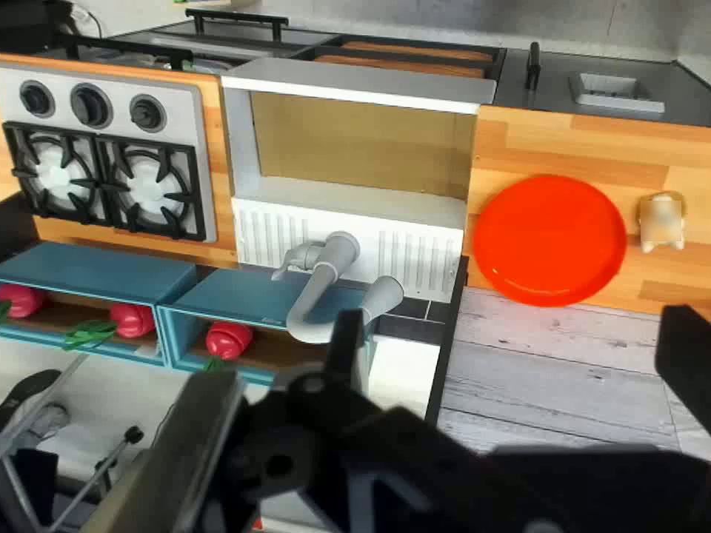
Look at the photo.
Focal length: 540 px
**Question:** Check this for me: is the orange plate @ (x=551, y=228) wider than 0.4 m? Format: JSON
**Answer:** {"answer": false}

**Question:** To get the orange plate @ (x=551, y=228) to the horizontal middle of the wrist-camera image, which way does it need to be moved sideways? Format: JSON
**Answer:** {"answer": "left"}

